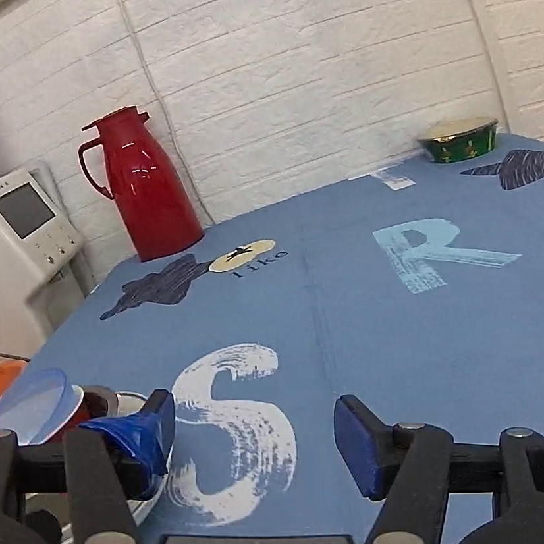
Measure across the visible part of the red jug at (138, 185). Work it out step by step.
Physical span ≈ 13.9 cm
Endpoints: (110, 199), (174, 168)
Apparent span = √((174 − 110)² + (199 − 168)²) = 71 px
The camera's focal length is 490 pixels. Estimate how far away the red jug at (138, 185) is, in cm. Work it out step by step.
Depth = focal length × physical span ÷ apparent span = 490 × 13.9 ÷ 71 = 95.9 cm
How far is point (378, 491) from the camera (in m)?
0.093
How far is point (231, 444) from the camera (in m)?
0.340
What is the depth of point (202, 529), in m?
0.270
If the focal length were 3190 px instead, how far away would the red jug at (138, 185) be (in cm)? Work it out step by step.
Depth = focal length × physical span ÷ apparent span = 3190 × 13.9 ÷ 71 = 624.5 cm
